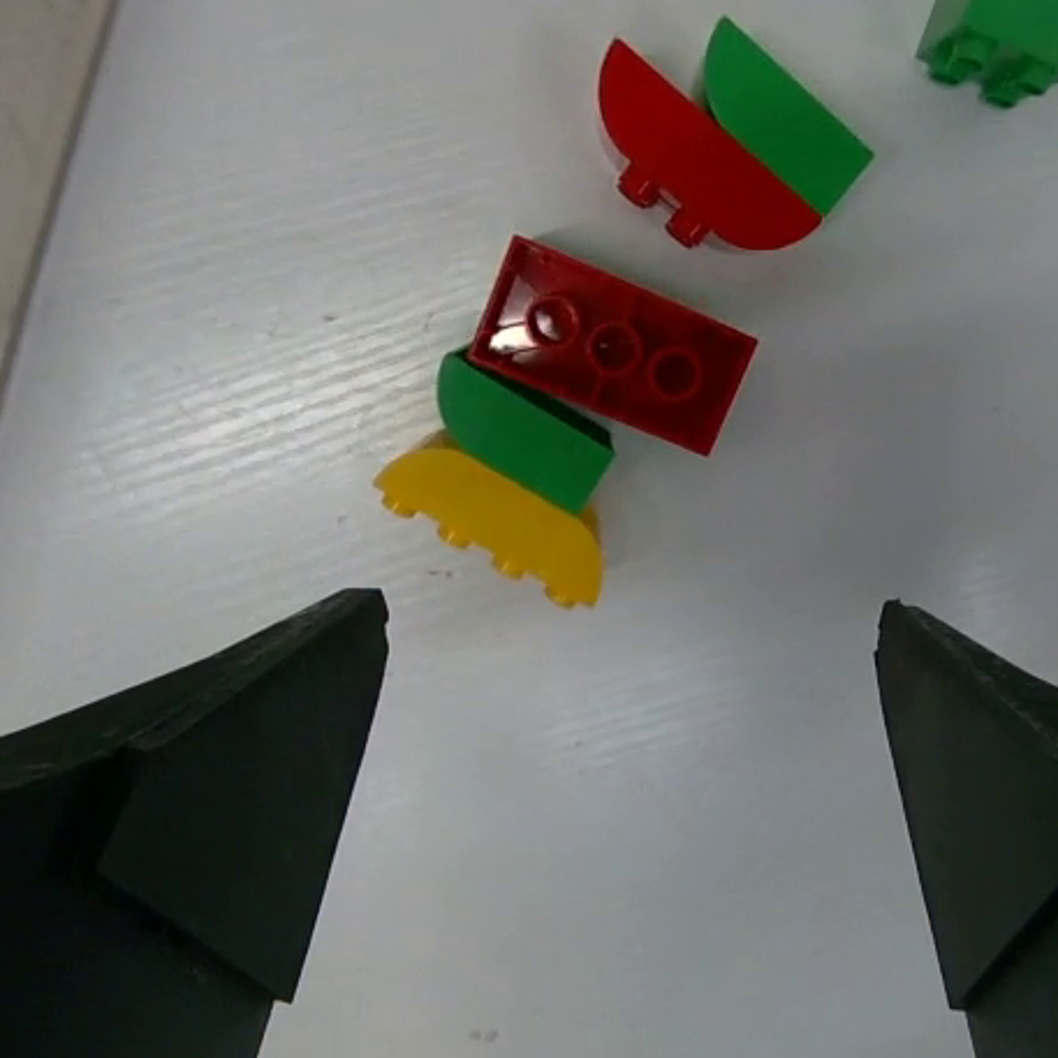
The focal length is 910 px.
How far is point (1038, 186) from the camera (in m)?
0.250
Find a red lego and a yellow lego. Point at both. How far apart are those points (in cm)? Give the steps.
Red lego: pixel (577, 334), depth ≈ 22.1 cm
Yellow lego: pixel (480, 508), depth ≈ 22.8 cm
Offset in the image plane ≈ 4.9 cm
Depth offset = 22.8 - 22.1 = 0.7 cm
Distance = √(offset in the image plane² + depth offset²) = √(4.9² + 0.7²) = 4.9 cm
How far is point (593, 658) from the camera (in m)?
0.272
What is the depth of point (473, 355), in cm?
21.7
